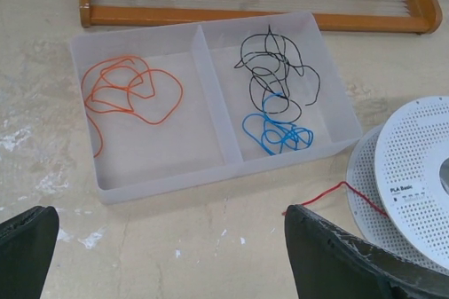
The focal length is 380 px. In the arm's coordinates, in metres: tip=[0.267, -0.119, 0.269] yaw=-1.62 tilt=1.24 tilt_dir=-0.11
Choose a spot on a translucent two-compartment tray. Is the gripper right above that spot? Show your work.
Translucent two-compartment tray: pixel (195, 150)
Where the gripper would land: (136, 273)
Error right in the image ≈ 0.058 m
Error up in the image ≈ 0.134 m
Image right, in the arm's axes = (cos(yaw), sin(yaw)) = (cos(-1.62), sin(-1.62)) = (-0.049, -0.999)
Image up, in the arm's axes = (-sin(yaw), cos(yaw)) = (0.999, -0.049)
Move = error right × image right + error up × image up = 0.058 × (-0.049, -0.999) + 0.134 × (0.999, -0.049) = (0.131, -0.065) m
Target = tip + move = (0.267, -0.119) + (0.131, -0.065) = (0.398, -0.184) m
Distance to move = √(0.131² + (-0.065)²) = 0.146 m
Lined up (within 0.02 m)? 0.146 ≥ 0.02, so no
